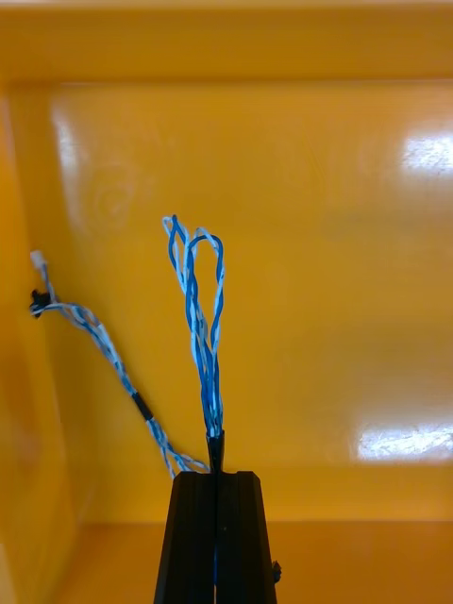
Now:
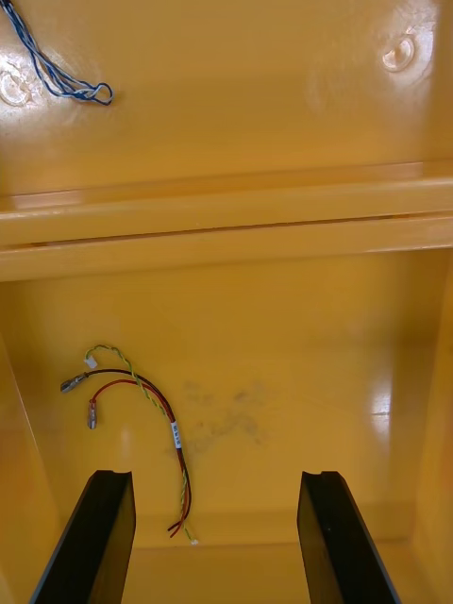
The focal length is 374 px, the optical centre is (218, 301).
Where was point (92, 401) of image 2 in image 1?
out of view
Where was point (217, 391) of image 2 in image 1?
out of view
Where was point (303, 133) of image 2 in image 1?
[380, 498]
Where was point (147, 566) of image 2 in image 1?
out of view
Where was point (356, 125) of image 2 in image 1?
[424, 495]
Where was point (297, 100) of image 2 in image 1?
[379, 479]
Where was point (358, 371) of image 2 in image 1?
out of view
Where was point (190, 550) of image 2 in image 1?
out of view
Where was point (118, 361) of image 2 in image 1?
out of view
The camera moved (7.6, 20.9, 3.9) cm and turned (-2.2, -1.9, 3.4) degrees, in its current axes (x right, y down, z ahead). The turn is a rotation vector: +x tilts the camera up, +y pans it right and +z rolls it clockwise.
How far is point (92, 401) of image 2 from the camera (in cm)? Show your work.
Same point in image 1: out of view, so can't triangulate
Depth by eye ≈ 27.0 cm
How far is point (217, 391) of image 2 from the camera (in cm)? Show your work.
Same point in image 1: out of view, so can't triangulate
Depth by eye ≈ 26.7 cm
